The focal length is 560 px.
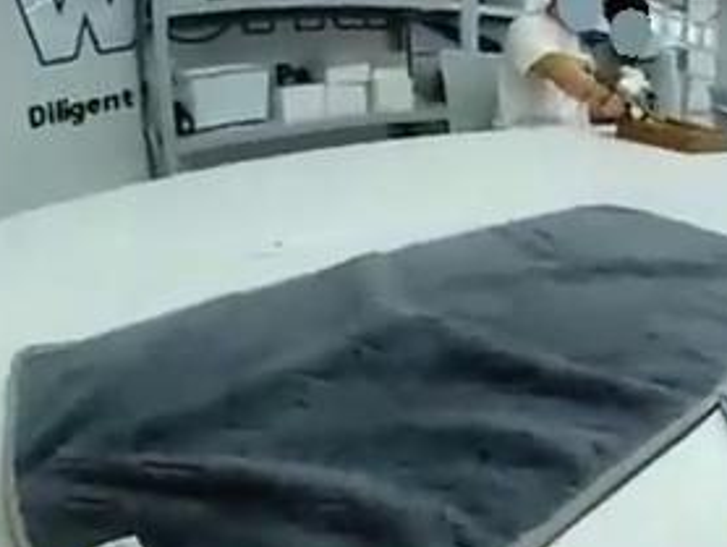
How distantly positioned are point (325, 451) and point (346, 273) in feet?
0.769

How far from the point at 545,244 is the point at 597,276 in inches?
3.72

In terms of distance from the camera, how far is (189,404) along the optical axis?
30.5 cm

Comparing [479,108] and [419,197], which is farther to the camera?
[479,108]

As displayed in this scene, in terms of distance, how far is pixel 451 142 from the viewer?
1277 mm

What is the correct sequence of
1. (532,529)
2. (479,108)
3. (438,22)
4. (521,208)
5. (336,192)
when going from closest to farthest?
1. (532,529)
2. (521,208)
3. (336,192)
4. (479,108)
5. (438,22)

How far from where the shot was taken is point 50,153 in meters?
2.331

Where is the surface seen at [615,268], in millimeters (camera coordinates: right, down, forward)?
(232, -9, 475)

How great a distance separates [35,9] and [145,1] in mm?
550

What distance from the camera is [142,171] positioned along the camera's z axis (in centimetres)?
262.7

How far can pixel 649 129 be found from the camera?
133.4cm

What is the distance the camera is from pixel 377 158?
1.090 m

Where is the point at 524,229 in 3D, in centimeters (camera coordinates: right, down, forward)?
(17.7, -5.1, 59.5)

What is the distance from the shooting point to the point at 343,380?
1.066ft

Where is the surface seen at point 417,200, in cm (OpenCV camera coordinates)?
(7.2, -10.1, 75.2)

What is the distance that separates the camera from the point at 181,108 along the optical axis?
2.377 meters

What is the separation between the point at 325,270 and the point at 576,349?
9.19 inches

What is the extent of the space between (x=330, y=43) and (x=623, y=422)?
9.958 feet

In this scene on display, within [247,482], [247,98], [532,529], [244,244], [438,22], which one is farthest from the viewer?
[438,22]

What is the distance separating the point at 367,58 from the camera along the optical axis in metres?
3.095

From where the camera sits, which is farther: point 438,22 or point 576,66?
point 438,22

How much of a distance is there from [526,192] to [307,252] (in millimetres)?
380

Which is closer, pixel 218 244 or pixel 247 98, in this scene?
pixel 218 244
